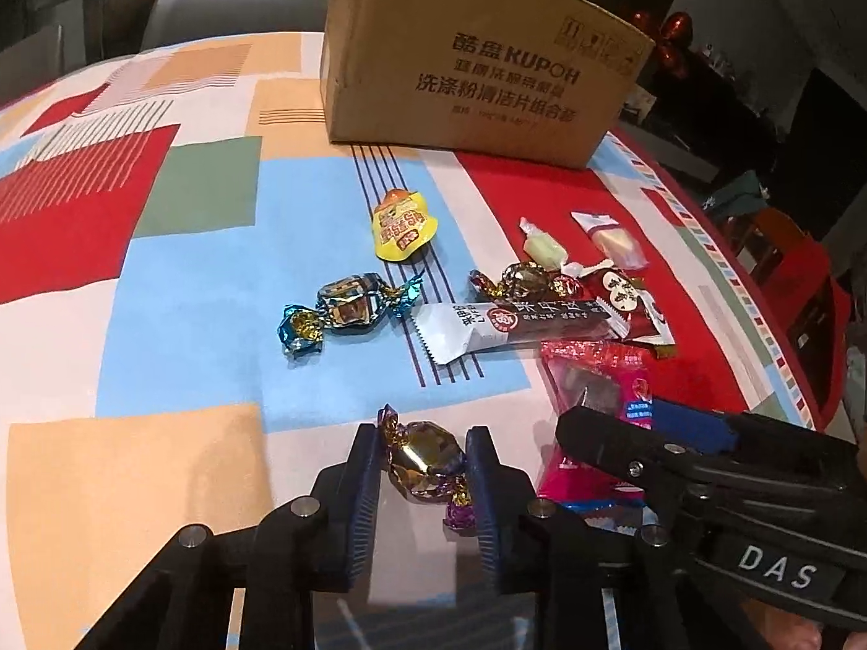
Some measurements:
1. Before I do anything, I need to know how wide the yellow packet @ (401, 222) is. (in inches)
1.2 in
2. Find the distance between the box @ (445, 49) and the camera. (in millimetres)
187 mm, roughly.
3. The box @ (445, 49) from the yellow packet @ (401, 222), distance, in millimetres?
They're about 128 mm apart.
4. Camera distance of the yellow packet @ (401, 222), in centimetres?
Its depth is about 17.8 cm.
